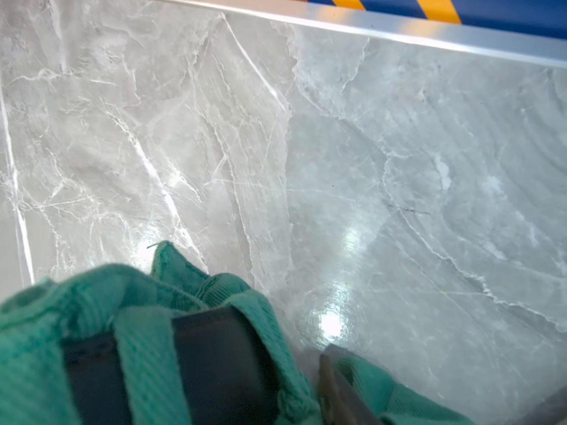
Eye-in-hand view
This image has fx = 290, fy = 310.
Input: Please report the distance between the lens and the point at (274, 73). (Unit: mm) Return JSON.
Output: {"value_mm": 254}
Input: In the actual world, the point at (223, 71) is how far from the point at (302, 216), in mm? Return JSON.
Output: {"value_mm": 141}
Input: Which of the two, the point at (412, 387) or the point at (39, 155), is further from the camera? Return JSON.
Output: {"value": "point at (39, 155)"}
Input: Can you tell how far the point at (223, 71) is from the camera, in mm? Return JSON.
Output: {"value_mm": 255}
